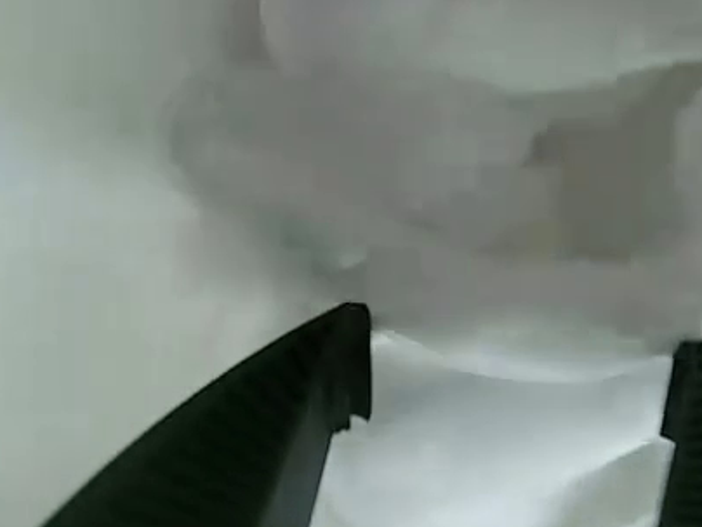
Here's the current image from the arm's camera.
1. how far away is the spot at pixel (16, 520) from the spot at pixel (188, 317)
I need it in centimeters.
about 5.9 centimeters
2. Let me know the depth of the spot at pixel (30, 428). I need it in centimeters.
about 16.0 centimeters
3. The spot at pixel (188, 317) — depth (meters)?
about 0.152 meters
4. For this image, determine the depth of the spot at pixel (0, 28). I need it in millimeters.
about 131 millimeters
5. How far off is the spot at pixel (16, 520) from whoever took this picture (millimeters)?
about 170 millimeters
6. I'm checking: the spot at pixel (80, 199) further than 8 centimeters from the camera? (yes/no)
yes
